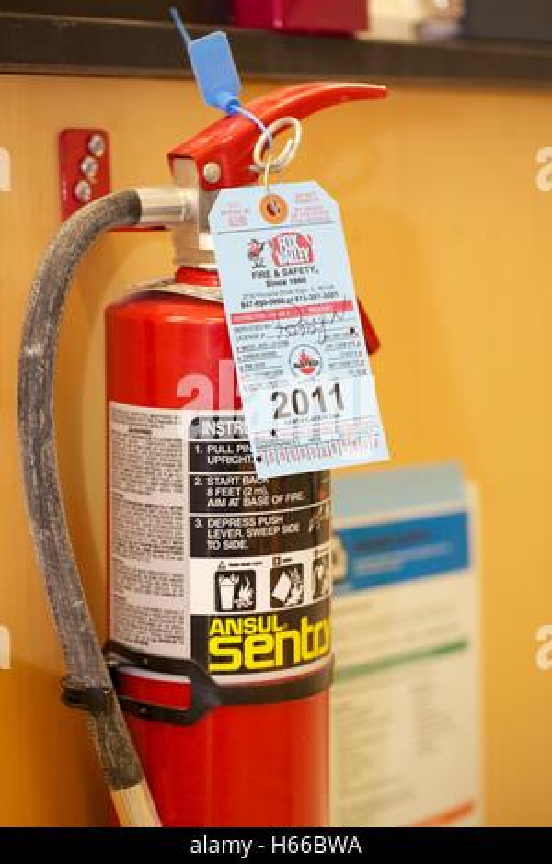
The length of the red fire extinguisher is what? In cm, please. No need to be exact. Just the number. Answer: 35
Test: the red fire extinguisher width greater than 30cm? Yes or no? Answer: No
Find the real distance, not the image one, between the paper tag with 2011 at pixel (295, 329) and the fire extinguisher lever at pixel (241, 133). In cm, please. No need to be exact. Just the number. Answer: 11
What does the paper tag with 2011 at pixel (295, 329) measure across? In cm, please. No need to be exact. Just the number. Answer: 7
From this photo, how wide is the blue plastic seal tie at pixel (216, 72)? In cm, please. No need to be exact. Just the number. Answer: 2
